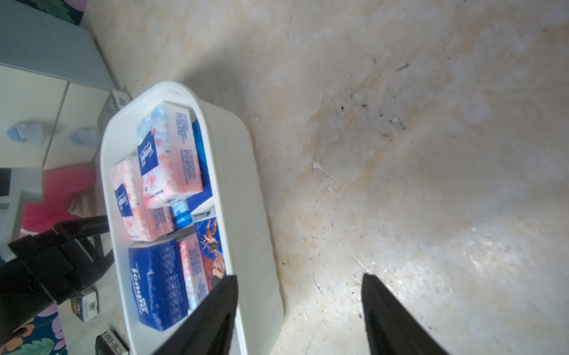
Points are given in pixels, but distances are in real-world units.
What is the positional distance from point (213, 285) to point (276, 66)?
0.637 ft

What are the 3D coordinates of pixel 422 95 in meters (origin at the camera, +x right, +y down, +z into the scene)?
(0.087, -0.048, 0.132)

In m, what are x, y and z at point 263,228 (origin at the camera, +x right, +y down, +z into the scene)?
(-0.024, 0.046, 0.179)

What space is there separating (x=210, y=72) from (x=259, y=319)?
0.740ft

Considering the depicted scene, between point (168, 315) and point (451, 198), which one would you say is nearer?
point (451, 198)

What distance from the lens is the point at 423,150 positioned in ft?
0.439

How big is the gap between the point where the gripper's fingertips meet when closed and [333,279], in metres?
0.087

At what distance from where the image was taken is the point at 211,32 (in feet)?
0.703

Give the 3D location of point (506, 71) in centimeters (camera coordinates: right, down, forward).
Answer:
(12.3, -5.4, 11.4)

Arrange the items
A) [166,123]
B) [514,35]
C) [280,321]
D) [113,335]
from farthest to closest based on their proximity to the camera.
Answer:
[113,335] → [280,321] → [166,123] → [514,35]

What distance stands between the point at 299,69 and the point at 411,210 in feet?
0.444

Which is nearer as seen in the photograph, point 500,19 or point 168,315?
point 500,19

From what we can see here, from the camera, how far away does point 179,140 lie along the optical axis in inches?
6.28

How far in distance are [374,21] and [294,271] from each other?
0.652ft

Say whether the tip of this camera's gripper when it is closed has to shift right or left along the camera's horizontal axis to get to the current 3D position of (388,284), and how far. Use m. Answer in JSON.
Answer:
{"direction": "right", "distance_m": 0.072}

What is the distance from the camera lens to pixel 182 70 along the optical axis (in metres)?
0.239

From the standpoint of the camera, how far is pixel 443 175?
13.0cm

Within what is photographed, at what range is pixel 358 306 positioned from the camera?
160mm

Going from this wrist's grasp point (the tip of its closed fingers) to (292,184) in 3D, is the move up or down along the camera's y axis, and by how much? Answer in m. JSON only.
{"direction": "up", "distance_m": 0.042}

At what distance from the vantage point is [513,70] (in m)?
0.112

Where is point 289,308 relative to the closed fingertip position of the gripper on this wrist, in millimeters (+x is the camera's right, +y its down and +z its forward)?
(-2, 69, 94)

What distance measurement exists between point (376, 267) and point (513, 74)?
0.139 meters

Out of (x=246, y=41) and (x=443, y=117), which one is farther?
(x=246, y=41)

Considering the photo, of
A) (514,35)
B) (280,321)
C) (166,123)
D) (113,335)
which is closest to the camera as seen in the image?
(514,35)

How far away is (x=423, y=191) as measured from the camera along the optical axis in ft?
0.444

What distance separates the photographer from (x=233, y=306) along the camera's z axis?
0.094 m

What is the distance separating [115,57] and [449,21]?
42.1 centimetres
